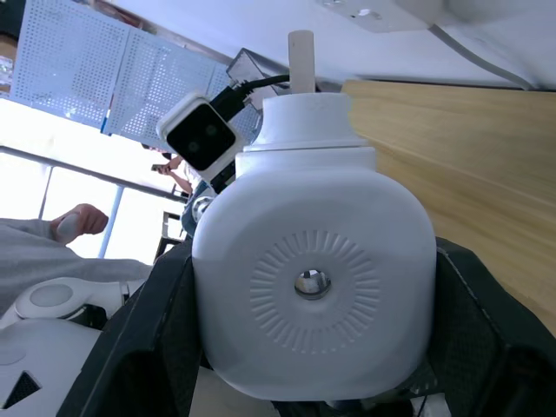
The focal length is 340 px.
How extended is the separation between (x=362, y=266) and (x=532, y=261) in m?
0.333

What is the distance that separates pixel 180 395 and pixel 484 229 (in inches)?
15.47

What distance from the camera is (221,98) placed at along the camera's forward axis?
241mm

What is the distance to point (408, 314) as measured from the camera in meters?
0.078

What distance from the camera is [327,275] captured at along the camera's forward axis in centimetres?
7.8

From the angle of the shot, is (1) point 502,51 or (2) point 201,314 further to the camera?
(1) point 502,51

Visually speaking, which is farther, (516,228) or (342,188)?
(516,228)

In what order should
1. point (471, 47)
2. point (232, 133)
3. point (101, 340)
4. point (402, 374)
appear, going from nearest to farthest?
point (101, 340) → point (402, 374) → point (232, 133) → point (471, 47)

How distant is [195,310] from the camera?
8.1 cm

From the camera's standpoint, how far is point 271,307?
0.079 metres

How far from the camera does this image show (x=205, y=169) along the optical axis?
0.799 ft

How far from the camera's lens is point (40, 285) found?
0.357 metres

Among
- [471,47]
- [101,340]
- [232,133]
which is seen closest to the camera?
[101,340]

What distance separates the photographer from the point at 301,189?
2.93 inches

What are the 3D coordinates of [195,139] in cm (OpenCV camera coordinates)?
(-5.8, -4.9, 23.5)

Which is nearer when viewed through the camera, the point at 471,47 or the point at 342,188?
the point at 342,188

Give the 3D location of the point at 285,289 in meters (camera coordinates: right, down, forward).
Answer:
(0.002, 0.019, 0.079)

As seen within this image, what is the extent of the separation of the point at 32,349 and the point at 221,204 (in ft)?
0.928

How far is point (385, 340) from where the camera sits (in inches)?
3.13

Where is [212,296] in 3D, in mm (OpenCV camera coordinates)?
(-15, 20, 78)

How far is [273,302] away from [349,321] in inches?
0.74
